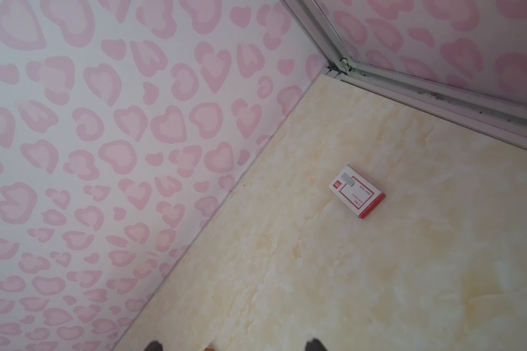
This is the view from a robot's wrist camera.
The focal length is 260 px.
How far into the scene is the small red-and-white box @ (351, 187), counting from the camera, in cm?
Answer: Maybe 35.5 centimetres.
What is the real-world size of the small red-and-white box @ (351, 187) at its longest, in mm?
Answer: That's around 69 millimetres.
